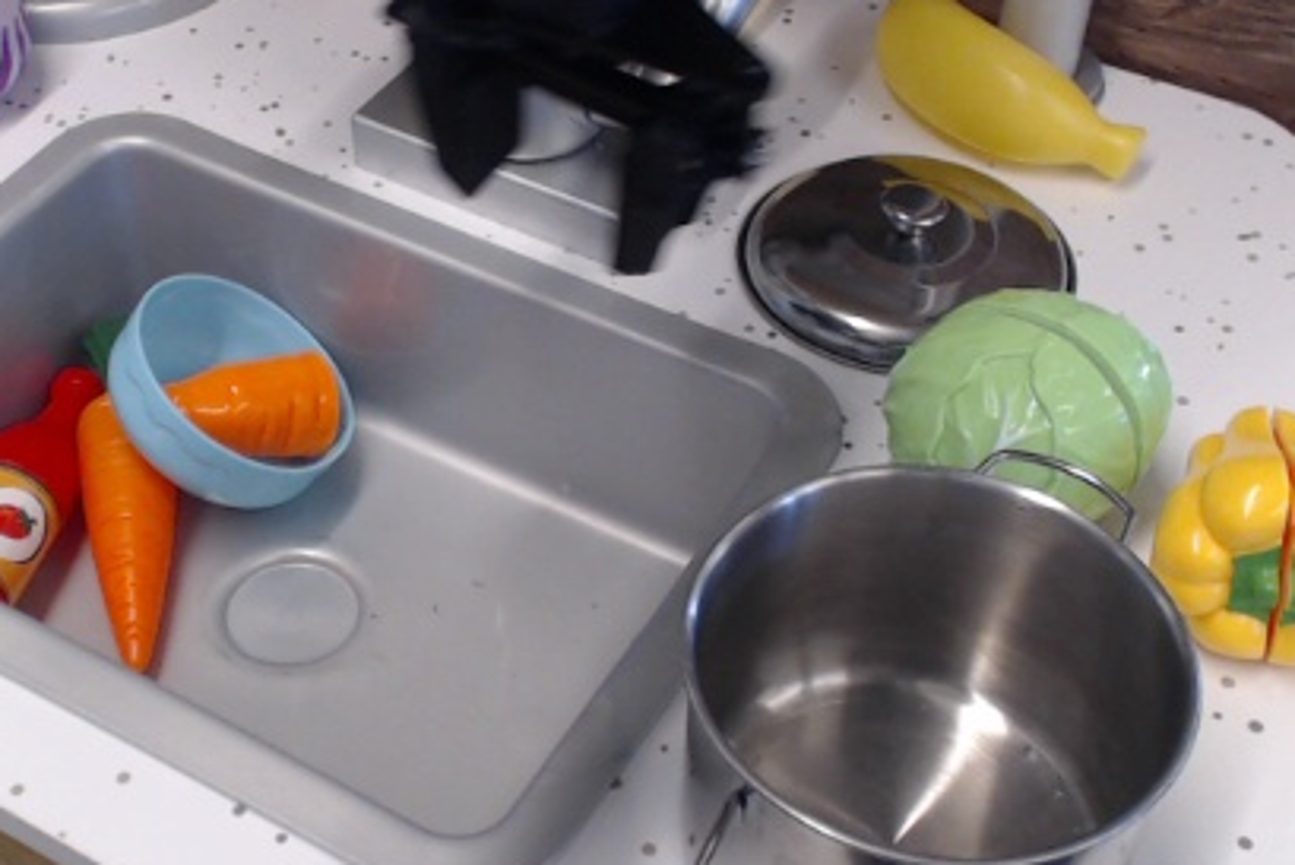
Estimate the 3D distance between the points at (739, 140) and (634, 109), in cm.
2.6
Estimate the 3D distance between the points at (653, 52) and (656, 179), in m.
0.03
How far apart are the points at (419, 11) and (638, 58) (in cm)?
5.9
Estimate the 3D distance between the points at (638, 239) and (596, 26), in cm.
5.7
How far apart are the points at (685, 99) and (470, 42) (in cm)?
5.8
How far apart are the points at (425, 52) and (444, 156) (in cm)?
3.3
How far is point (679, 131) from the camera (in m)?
0.42
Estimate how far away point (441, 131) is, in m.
0.47
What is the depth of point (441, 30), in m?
0.44
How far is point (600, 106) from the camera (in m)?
0.44
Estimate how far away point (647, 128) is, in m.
0.42
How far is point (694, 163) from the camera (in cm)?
43.5
